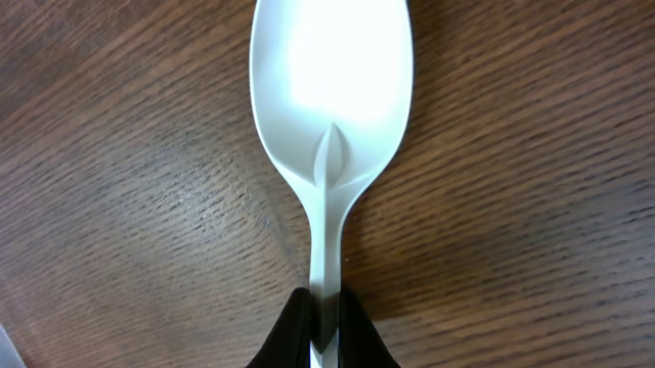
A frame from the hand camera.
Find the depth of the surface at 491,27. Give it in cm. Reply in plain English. Approximately 7.5 centimeters.
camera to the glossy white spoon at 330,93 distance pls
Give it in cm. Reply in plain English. I'd estimate 8.4 centimeters.
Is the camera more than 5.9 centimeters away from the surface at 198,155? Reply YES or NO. YES.
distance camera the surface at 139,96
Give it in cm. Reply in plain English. Roughly 10.0 centimeters from the viewpoint.
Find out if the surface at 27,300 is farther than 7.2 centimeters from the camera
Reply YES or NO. YES.
